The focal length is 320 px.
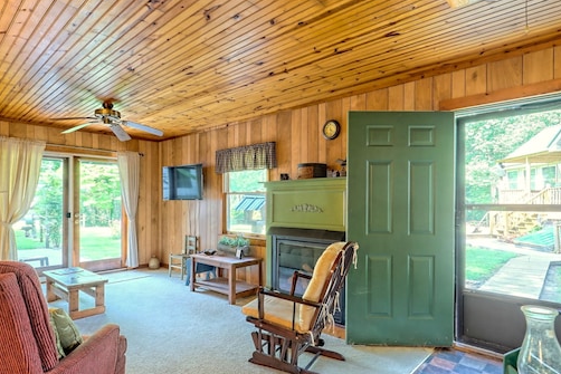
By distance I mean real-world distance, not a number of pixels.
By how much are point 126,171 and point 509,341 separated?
19.1ft

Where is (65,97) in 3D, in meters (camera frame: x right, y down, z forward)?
(-2.52, -1.04, 3.66)

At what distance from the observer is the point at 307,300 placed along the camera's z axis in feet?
7.23

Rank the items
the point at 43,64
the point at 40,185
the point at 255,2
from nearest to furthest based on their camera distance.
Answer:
1. the point at 255,2
2. the point at 43,64
3. the point at 40,185

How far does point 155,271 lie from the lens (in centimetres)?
567

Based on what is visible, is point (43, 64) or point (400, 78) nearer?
point (43, 64)

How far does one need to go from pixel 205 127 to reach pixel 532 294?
4591 mm

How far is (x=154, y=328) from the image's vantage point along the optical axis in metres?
3.12

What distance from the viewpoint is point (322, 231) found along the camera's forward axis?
3.49 metres

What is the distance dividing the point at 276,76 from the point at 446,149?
66.8 inches

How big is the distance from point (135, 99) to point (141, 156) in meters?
2.44

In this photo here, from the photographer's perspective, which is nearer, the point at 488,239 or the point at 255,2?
the point at 255,2

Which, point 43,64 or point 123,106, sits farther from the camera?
point 123,106

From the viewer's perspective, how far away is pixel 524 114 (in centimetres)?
282

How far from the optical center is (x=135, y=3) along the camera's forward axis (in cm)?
196

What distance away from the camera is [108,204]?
5.65m

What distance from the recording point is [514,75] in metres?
2.77

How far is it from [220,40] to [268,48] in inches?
15.6

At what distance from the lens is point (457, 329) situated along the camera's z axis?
301 centimetres

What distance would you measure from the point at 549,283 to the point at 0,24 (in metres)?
4.50

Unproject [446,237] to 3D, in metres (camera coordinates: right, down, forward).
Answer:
(1.45, 0.45, 2.90)

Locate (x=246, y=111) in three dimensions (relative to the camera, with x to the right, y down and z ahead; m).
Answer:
(-0.48, -1.03, 4.40)

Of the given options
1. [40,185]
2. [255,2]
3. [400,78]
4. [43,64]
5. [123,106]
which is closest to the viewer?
[255,2]
